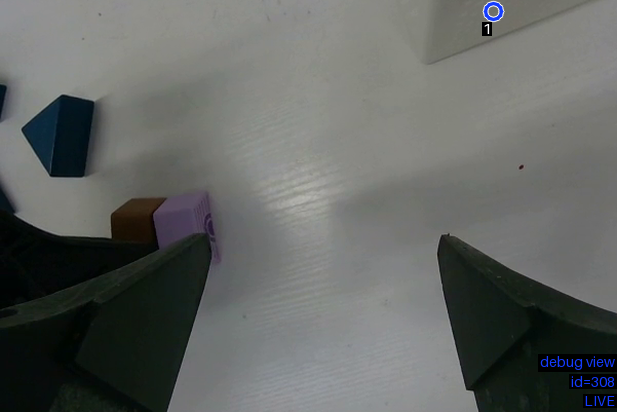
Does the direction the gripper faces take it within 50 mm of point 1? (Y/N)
N

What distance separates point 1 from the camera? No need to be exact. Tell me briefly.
Roughly 192 mm from the viewpoint.

